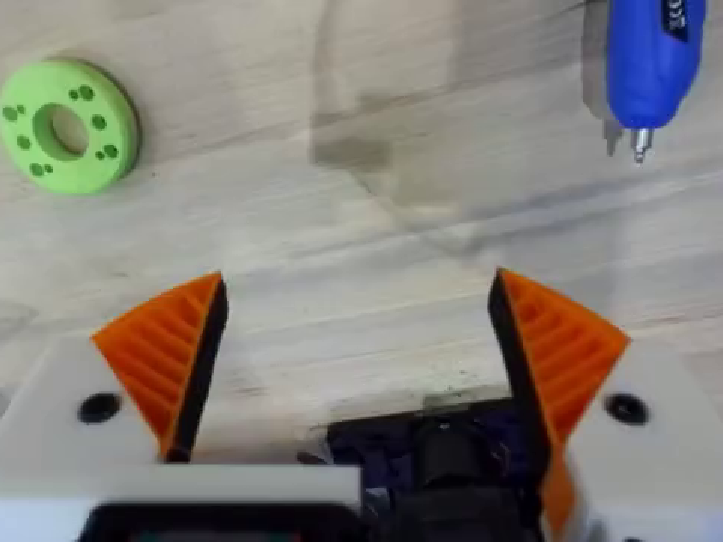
The distance separating the surface at (x=439, y=393) and the screwdriver at (x=648, y=68) is roughly 27.4cm.
Looking at the screwdriver at (x=648, y=68) and the surface at (x=151, y=270), the one further back is the surface at (x=151, y=270).
Measured in 3D, the distance from the surface at (x=532, y=182) to the surface at (x=151, y=270) is 28.6cm.
The estimated distance from the surface at (x=722, y=127) to the surface at (x=538, y=100) is 11.5cm.
The surface at (x=600, y=238) sits 38.3cm from the camera.
From the viewpoint of this photo, the surface at (x=439, y=393) is 45.0cm away.
In this image, the depth of the surface at (x=410, y=121) is roughly 35.9cm.
